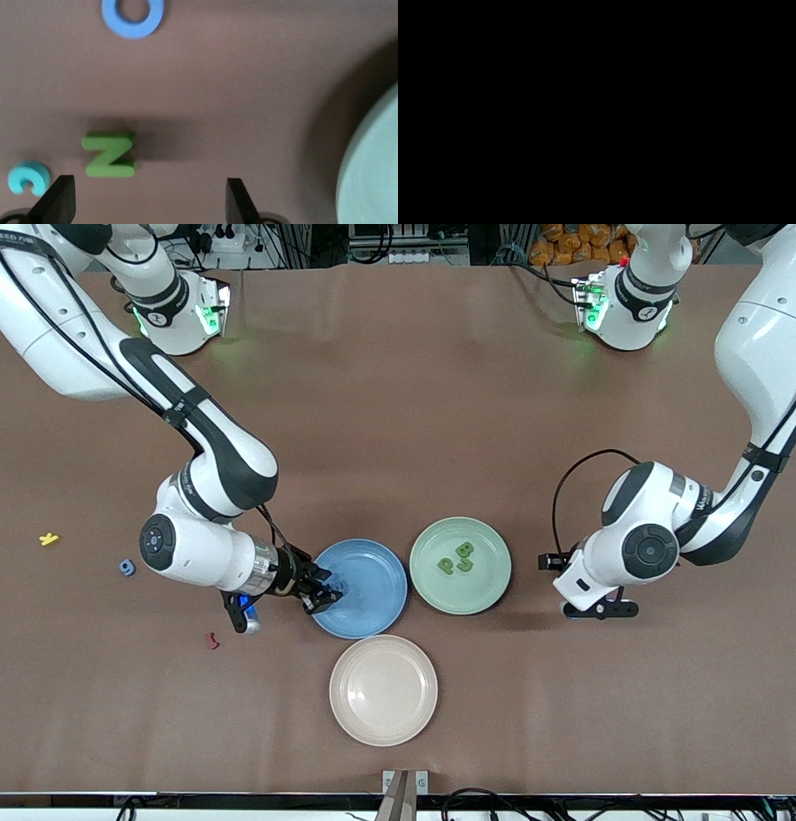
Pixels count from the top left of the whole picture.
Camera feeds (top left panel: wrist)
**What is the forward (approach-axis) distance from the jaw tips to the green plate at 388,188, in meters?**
Approx. 0.033 meters.

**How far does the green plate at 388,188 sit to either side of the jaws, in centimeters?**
Best guess: 15.4 centimeters to the right.

